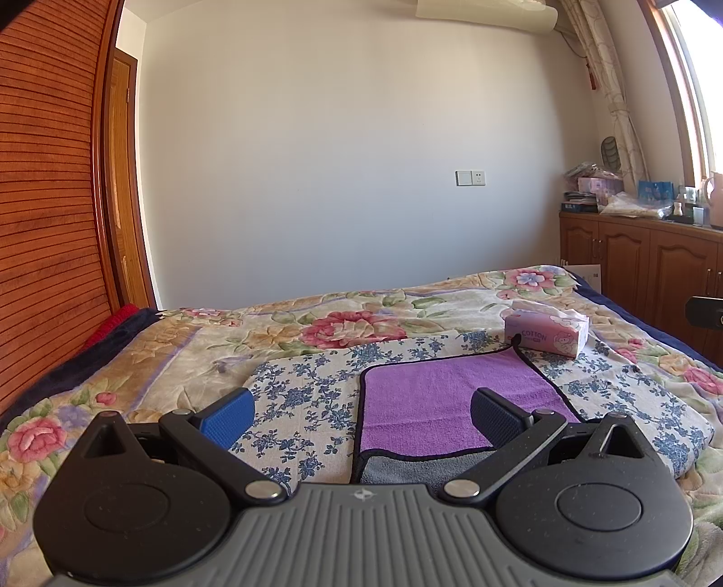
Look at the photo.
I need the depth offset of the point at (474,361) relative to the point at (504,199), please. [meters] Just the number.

-1.14

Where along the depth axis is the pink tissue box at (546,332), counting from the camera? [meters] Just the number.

0.53

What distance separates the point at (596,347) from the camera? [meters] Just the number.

0.52

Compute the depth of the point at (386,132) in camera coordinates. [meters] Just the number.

1.56

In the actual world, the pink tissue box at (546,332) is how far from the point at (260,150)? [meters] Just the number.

1.62

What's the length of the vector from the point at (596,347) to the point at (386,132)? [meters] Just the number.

1.48

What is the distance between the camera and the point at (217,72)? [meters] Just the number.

1.40

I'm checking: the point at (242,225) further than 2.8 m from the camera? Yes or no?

No.

